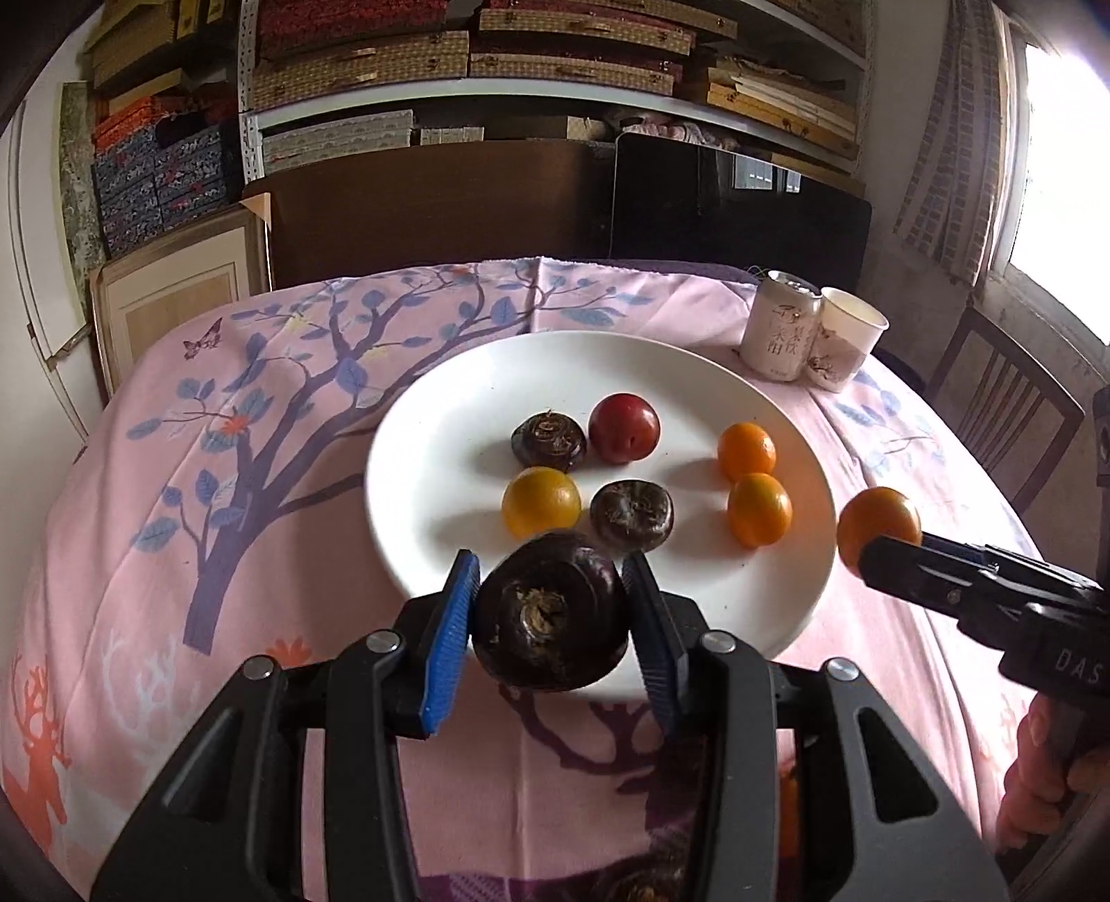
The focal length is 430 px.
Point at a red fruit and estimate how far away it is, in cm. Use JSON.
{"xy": [622, 424], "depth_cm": 23.1}
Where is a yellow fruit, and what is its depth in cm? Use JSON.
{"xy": [541, 499], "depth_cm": 18.7}
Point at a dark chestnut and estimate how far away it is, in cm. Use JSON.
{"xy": [549, 618], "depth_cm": 10.1}
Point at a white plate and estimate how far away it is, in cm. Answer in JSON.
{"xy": [441, 465], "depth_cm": 23.6}
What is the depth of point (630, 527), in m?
0.19
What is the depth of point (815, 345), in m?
0.34
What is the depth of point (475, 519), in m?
0.21
